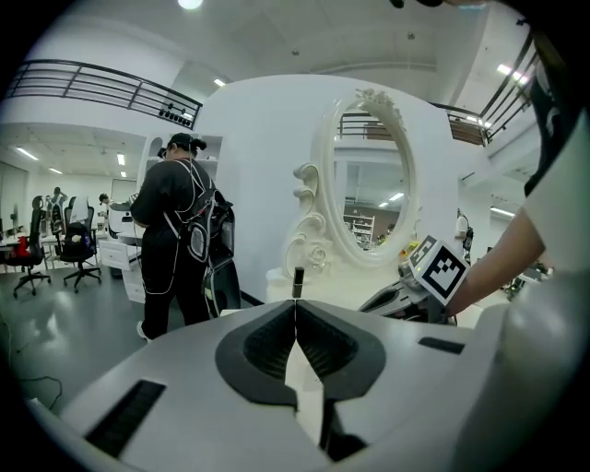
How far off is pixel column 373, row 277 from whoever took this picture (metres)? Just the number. 0.462
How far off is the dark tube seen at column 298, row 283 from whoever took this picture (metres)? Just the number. 0.310
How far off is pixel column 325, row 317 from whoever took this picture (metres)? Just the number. 0.073
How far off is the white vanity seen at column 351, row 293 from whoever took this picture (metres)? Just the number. 0.355
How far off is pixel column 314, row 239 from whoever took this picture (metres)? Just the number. 0.370
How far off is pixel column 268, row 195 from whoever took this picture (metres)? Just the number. 1.318
